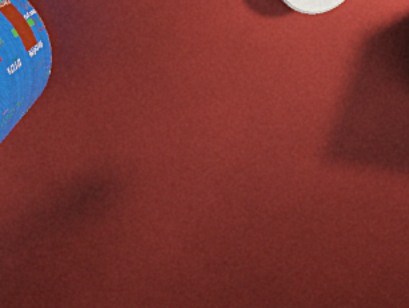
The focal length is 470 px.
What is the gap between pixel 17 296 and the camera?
26.6 centimetres

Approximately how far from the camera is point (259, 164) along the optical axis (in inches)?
9.15

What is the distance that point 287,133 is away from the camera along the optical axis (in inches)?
8.88

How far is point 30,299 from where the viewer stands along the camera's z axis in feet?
0.875

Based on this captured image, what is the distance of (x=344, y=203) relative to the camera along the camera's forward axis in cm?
24.4

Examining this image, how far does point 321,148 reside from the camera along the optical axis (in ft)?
0.753

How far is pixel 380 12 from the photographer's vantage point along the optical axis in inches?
7.93

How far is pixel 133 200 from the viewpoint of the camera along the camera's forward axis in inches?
9.42

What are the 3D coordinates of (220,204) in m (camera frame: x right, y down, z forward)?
(0.008, 0.025, 0.242)

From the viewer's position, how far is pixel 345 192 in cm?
24.1

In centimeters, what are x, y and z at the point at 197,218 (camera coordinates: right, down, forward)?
(-0.4, 3.2, 24.5)
